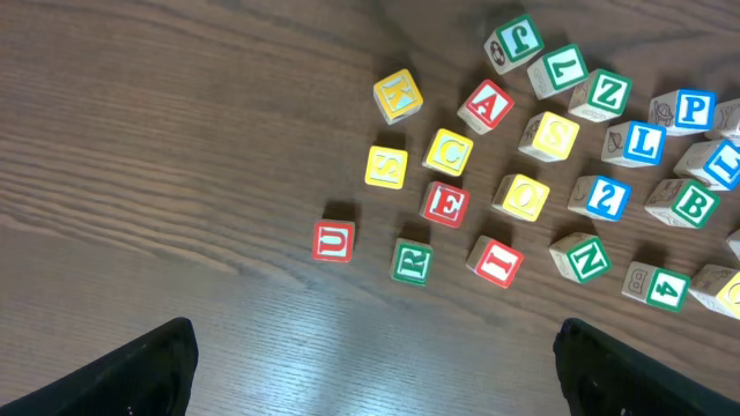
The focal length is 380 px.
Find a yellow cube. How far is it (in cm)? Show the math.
Location: (448, 154)
Endpoints: (440, 171), (456, 134)
Apparent size = √((456 − 440)² + (171 − 134)²) = 40 px
Actual size ≈ 3.1 cm
Distance from the camera = focal length × actual size / apparent size = 380 × 3.1 / 40 = 29.4 cm
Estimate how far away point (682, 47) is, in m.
0.319
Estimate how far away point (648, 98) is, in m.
0.321
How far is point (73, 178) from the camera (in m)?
0.326
